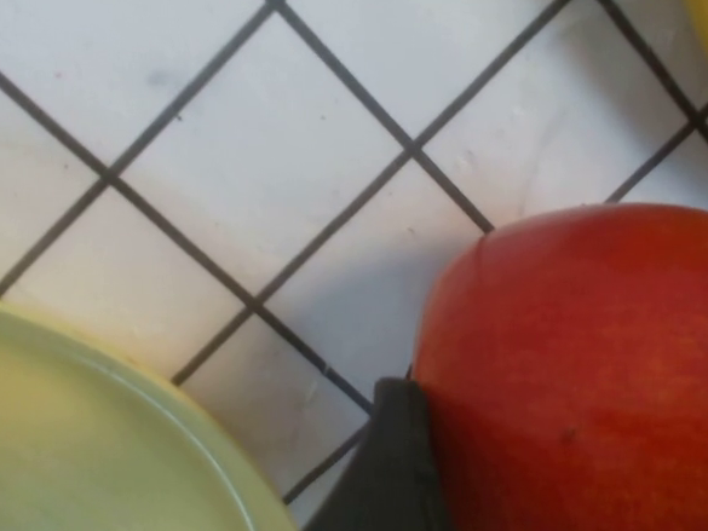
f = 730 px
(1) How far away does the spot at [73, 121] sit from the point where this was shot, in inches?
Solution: 5.7
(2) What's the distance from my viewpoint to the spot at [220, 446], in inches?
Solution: 6.2
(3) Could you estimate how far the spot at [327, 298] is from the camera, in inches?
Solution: 6.2
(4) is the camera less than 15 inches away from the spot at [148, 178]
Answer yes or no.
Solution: yes
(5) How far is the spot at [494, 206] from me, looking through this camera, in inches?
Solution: 6.1
